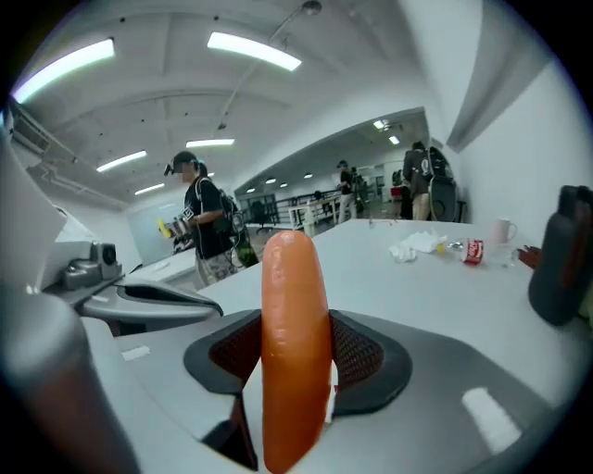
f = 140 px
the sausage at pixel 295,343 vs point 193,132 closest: sausage at pixel 295,343
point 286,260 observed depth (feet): 0.3
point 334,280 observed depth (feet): 1.1
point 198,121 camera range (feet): 8.0
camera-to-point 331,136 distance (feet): 7.9
